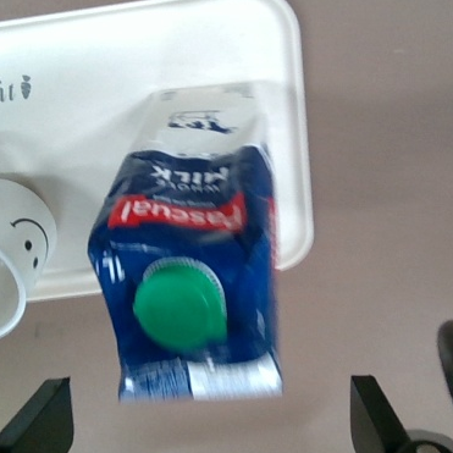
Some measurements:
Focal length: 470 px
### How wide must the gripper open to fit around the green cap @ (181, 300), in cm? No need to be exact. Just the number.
4

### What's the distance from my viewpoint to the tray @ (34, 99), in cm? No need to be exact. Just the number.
34

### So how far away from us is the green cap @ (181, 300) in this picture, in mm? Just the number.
178

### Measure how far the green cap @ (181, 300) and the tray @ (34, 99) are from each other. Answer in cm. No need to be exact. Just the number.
23

